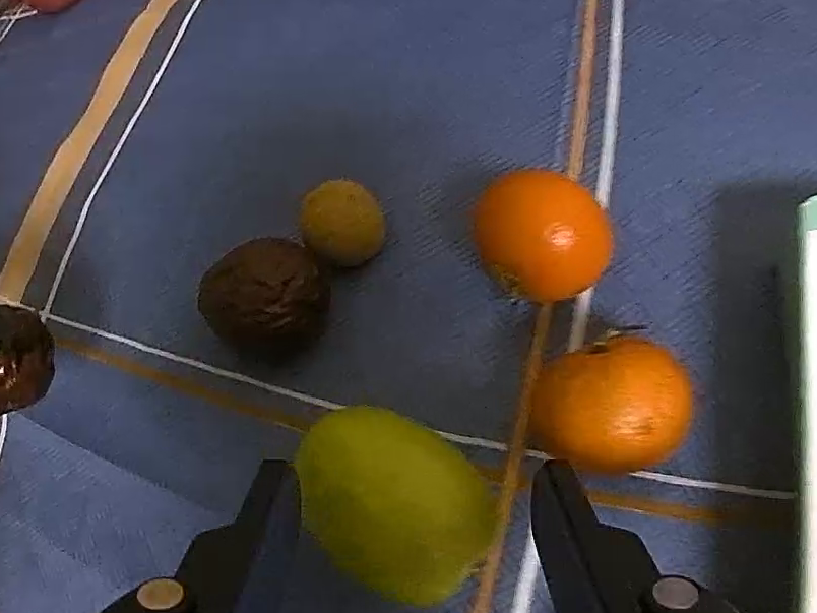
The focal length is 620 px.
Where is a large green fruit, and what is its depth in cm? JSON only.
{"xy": [393, 500], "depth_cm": 11.3}
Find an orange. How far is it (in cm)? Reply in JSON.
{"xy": [541, 226], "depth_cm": 14.4}
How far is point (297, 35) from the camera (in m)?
0.24
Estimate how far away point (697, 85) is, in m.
0.18
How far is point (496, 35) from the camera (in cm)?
21.0
